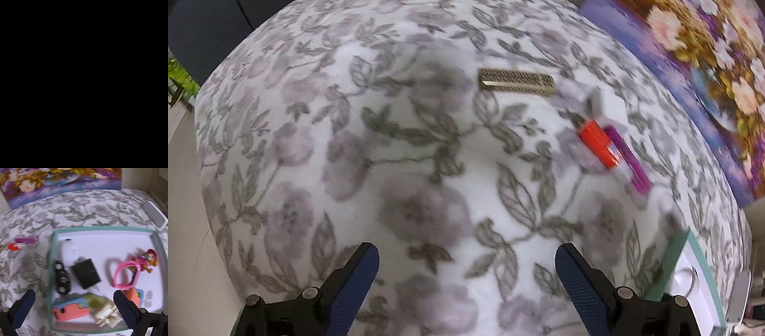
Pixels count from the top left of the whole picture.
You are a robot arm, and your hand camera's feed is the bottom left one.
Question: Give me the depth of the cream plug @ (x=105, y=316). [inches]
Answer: 5.1 in

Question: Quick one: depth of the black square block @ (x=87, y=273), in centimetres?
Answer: 17.5 cm

